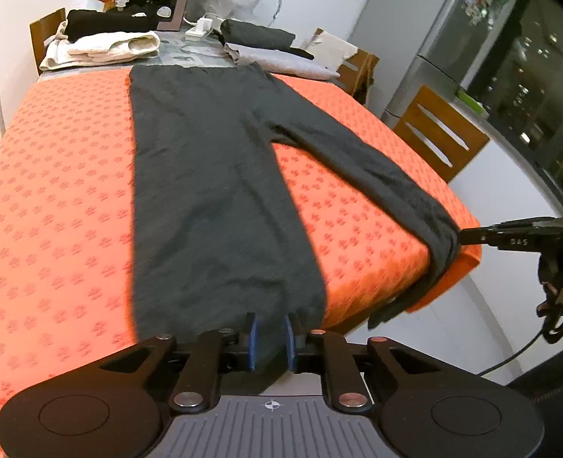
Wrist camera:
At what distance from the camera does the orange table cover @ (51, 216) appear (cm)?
approx. 18.9 cm

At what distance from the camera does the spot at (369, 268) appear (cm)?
approx. 27.7 cm

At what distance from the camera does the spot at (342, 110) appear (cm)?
approx. 60.3 cm

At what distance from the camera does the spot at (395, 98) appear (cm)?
approx. 128.7 cm

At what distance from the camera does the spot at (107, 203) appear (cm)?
approx. 22.1 cm

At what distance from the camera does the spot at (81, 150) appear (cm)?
approx. 25.3 cm

